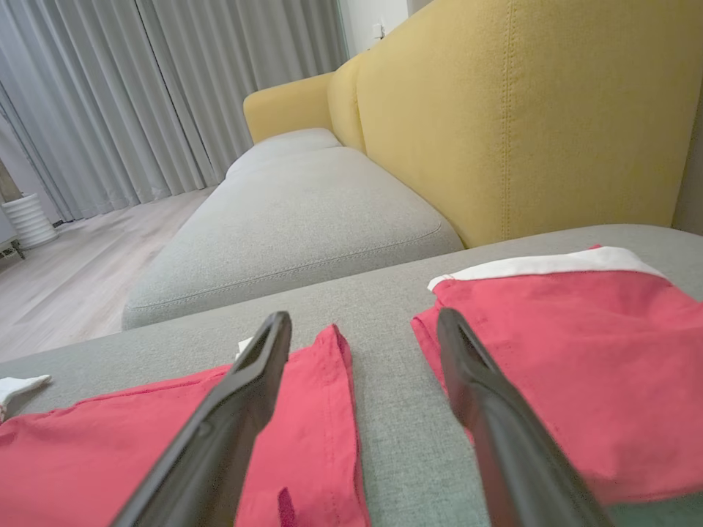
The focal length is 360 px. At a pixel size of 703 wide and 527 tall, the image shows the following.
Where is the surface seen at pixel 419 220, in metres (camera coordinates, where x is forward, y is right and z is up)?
(0.588, 0.109, 0.068)

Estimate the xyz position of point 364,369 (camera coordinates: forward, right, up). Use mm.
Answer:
(230, 8, -69)

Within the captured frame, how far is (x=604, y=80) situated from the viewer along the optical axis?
432 millimetres

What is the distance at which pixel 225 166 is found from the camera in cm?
345.8

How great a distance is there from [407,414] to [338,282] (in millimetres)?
208

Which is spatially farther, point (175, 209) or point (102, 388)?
point (175, 209)

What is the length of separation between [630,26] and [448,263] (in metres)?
0.350

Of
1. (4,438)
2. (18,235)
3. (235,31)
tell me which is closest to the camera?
(4,438)

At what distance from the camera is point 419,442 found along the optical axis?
0.174 meters

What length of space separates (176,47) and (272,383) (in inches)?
147.53

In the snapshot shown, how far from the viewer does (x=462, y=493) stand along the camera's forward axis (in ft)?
0.488

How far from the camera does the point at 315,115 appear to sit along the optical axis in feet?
8.593

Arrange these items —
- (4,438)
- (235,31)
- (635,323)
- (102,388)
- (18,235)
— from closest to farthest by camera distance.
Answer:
(635,323) → (4,438) → (102,388) → (18,235) → (235,31)

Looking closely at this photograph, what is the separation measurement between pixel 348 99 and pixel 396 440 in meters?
1.578

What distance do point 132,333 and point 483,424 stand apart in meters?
0.393

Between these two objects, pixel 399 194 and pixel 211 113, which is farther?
pixel 211 113

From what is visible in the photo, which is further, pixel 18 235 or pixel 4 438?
pixel 18 235

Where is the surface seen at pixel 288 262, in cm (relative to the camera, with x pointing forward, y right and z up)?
(54.5, -9.3, 0.1)

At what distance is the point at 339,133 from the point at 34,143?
284.3 centimetres

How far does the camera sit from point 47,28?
2892 millimetres

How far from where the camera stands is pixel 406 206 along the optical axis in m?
0.632

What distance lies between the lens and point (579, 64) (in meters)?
0.424

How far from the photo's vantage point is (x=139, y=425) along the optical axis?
21.3 cm
